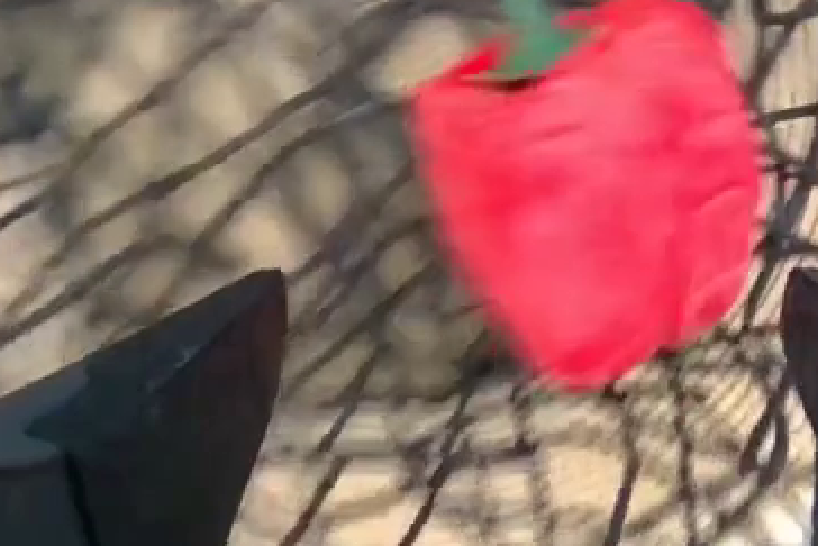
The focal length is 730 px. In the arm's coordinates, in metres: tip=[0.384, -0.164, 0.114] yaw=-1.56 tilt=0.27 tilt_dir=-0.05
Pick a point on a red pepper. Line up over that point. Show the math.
Red pepper: pixel (592, 187)
Spot straight below the gripper: (509, 242)
Error right in the picture ~ 0.018 m
Error up in the picture ~ 0.012 m
Picture right, in the arm's axes = (cos(yaw), sin(yaw)) = (cos(-1.56), sin(-1.56)) = (0.011, -1.000)
Picture up, in the arm's axes = (-sin(yaw), cos(yaw)) = (1.000, 0.011)
Move = error right * picture right + error up * picture up = 0.018 * (0.011, -1.000) + 0.012 * (1.000, 0.011) = (0.012, -0.018) m
Goal = tip + move = (0.384, -0.164) + (0.012, -0.018) = (0.396, -0.182) m
Distance to move = sqrt(0.012**2 + (-0.018)**2) = 0.022 m
Already lined up (within 0.02 m)? 0.022 >= 0.02, so no
